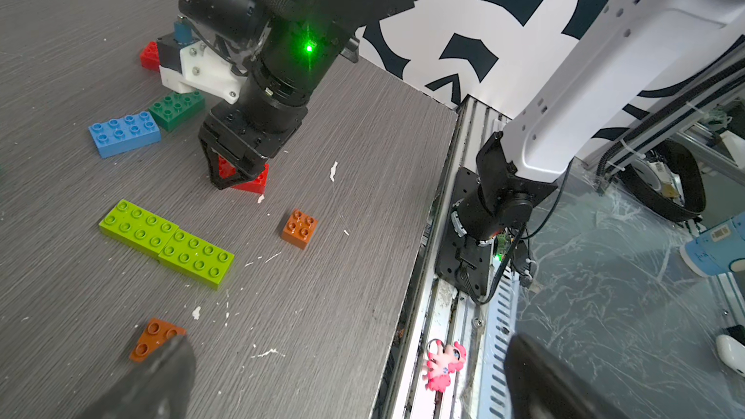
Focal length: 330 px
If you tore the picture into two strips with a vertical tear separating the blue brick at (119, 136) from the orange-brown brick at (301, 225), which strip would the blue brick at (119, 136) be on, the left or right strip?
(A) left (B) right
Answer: (A)
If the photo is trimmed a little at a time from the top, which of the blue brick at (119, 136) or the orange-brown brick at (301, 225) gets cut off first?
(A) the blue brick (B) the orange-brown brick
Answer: (A)
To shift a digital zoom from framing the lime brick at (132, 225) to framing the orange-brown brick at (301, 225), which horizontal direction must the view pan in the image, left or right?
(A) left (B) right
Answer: (B)
